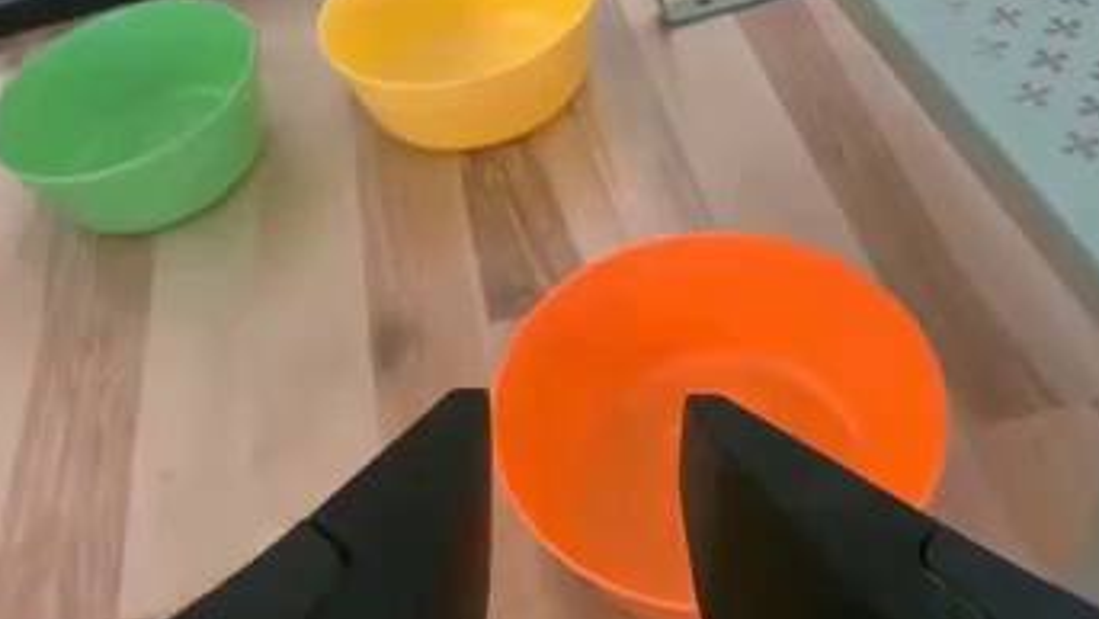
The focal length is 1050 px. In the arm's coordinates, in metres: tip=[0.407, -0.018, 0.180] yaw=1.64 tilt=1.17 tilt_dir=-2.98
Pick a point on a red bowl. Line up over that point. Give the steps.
Red bowl: pixel (607, 408)
Going straight down, the gripper lands: below the image
Offset right in the image ≈ -0.012 m
Offset up in the image ≈ 0.137 m
Image right, in the arm's axes = (cos(yaw), sin(yaw)) = (cos(1.64), sin(1.64)) = (-0.069, 0.998)
Image up, in the arm's axes = (-sin(yaw), cos(yaw)) = (-0.998, -0.069)
Move = offset right × image right + offset up × image up = -0.012 × (-0.069, 0.998) + 0.137 × (-0.998, -0.069) = (-0.136, -0.021) m
Target = tip + move = (0.407, -0.018) + (-0.136, -0.021) = (0.271, -0.039) m
Length of the move = √((-0.136)² + (-0.021)²) = 0.138 m
Lined up already (within 0.02 m)? 0.138 ≥ 0.02, so no
